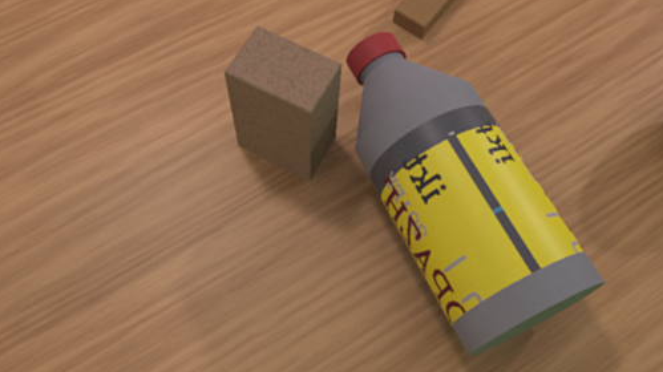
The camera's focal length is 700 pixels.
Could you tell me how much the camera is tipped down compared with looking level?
67 degrees.
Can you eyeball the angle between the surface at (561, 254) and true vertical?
68 degrees.
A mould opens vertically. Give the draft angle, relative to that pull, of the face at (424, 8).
90 degrees.
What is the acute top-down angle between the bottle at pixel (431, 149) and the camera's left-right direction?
64 degrees.
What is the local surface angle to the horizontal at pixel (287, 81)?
0 degrees.
